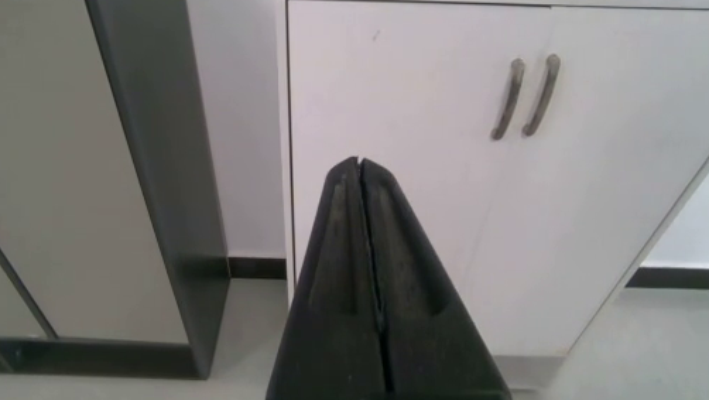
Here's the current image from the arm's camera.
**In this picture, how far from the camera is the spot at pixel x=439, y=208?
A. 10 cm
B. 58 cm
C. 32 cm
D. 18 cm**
B. 58 cm

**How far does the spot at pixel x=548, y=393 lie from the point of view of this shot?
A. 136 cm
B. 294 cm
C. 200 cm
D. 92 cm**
D. 92 cm

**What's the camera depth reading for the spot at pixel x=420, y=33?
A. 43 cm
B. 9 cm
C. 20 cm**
A. 43 cm

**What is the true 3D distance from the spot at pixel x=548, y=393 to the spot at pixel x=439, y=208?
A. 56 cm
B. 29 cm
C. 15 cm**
A. 56 cm

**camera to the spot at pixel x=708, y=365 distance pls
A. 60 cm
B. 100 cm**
B. 100 cm

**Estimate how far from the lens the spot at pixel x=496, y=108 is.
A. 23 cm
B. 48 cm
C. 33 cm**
B. 48 cm

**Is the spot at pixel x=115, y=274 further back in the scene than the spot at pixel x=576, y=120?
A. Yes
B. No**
A. Yes

